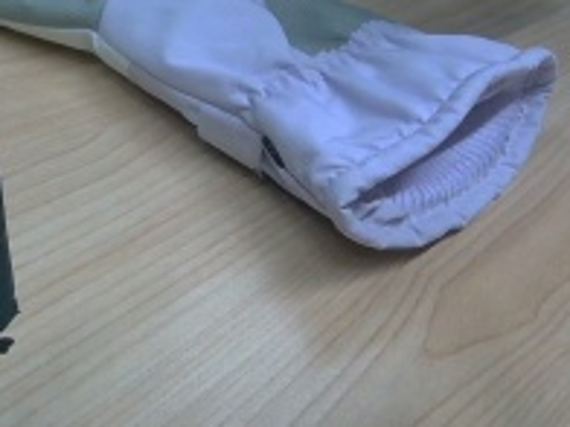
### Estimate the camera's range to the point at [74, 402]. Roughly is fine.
Around 14 centimetres.

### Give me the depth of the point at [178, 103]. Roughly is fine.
It's 21 centimetres away.

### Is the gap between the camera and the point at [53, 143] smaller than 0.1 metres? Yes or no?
no

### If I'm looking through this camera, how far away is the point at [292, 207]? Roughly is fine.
That's 20 centimetres.

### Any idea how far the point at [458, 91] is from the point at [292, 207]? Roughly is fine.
Somewhere around 6 centimetres.

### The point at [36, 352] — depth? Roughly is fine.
The depth is 15 centimetres.

